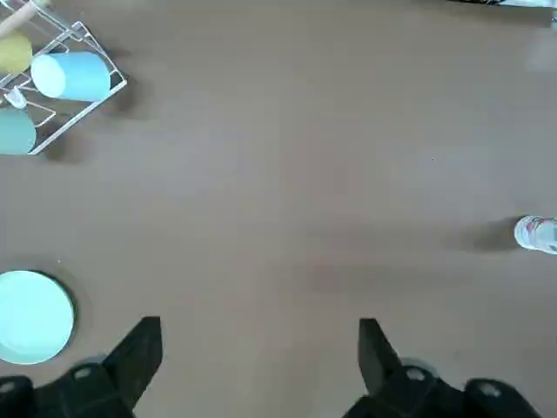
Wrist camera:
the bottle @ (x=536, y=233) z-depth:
24.1 inches
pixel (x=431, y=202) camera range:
26.0 inches
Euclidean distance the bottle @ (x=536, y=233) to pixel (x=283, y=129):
19.8 inches
